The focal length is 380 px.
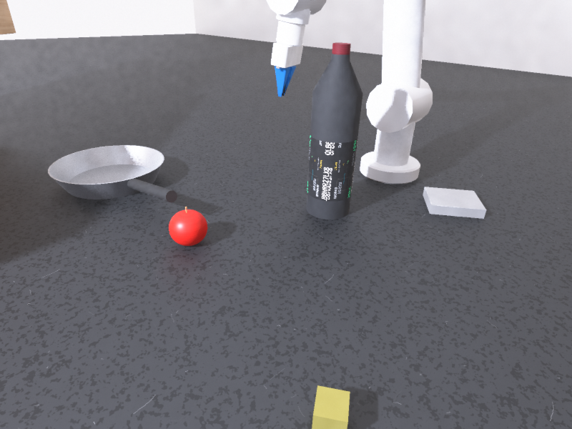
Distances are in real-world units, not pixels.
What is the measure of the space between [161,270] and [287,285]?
0.197m

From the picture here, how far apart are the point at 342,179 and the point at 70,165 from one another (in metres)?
0.636

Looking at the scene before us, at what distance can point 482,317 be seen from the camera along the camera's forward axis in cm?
51.4

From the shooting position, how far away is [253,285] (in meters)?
0.562

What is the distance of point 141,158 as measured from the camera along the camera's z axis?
0.951 metres

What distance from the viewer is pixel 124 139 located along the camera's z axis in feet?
3.732

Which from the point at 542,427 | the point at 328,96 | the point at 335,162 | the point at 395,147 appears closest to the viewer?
the point at 542,427

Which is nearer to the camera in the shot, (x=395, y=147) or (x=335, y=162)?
(x=335, y=162)

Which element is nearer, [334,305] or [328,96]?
[334,305]

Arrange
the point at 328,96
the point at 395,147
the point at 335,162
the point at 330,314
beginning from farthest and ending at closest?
1. the point at 395,147
2. the point at 335,162
3. the point at 328,96
4. the point at 330,314

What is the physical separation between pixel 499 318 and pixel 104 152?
90.6cm

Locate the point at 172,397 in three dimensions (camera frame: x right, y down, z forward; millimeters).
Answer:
(-119, 193, 400)

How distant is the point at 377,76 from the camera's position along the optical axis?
7.525 ft

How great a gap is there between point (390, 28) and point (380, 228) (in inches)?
16.50

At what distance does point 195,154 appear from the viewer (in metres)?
1.039

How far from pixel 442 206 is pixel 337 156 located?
0.824 feet

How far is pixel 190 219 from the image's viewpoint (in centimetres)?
62.0

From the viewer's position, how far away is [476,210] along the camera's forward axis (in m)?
0.750

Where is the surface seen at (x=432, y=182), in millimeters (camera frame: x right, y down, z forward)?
(352, -76, 909)

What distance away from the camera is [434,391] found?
1.356 feet

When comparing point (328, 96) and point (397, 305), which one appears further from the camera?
point (328, 96)

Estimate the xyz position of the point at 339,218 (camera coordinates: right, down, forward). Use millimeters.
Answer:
(106, 8, 745)

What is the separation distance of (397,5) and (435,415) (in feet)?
2.395
